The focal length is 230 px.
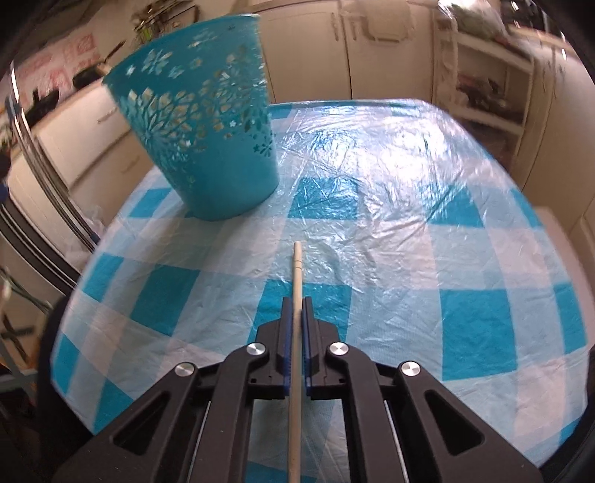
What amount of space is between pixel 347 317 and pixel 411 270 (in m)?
0.052

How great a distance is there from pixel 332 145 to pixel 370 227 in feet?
0.441

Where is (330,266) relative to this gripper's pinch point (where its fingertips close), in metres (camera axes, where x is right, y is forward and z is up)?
(0.020, 0.018, 0.025)

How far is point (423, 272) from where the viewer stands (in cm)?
13.0

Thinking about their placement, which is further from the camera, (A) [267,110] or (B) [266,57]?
(B) [266,57]

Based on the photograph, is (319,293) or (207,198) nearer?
(319,293)

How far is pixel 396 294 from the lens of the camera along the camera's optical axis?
12.6 centimetres

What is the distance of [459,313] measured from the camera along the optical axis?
4.21 inches

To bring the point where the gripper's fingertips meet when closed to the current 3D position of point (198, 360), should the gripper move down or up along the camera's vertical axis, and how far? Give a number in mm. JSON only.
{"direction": "down", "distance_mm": 32}

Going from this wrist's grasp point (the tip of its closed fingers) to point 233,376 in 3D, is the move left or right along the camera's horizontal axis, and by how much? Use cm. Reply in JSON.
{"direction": "left", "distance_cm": 2.2}

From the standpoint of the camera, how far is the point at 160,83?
3.51 inches

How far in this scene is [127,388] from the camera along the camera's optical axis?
4.13 inches

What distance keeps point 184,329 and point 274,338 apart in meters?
0.082

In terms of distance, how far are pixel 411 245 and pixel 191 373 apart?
147 millimetres

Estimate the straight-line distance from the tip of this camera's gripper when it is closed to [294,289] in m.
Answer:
0.014

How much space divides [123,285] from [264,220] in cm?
14.9

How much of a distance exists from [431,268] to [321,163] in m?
0.151

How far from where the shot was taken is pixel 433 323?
4.26 inches

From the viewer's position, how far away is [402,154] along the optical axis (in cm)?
21.5

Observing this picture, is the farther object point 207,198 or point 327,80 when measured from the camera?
point 327,80

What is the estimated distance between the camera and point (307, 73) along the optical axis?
0.795 meters

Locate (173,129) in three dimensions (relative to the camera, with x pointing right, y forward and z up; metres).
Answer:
(-0.081, 0.118, 0.078)

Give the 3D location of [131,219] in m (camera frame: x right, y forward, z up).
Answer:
(-0.208, 0.231, 0.037)

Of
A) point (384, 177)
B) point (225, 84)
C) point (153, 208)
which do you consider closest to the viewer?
point (225, 84)

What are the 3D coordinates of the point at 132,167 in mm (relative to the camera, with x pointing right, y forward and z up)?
(-917, 964, 454)

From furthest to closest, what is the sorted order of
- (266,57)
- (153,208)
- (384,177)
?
(266,57), (153,208), (384,177)

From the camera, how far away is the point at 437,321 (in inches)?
4.25
